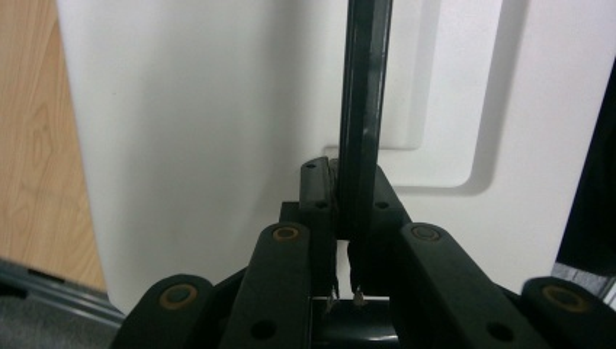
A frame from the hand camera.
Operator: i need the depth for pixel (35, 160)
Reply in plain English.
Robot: Pixel (35, 160) appears at a camera distance of 29.3 centimeters.
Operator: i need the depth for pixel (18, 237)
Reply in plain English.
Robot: Pixel (18, 237) appears at a camera distance of 31.1 centimeters.
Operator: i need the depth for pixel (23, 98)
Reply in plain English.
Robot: Pixel (23, 98) appears at a camera distance of 28.0 centimeters.
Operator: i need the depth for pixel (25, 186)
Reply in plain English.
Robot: Pixel (25, 186) appears at a camera distance of 29.9 centimeters.
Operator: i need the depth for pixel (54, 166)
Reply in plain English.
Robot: Pixel (54, 166) appears at a camera distance of 29.3 centimeters.
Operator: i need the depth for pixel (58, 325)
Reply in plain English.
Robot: Pixel (58, 325) appears at a camera distance of 100.4 centimeters.
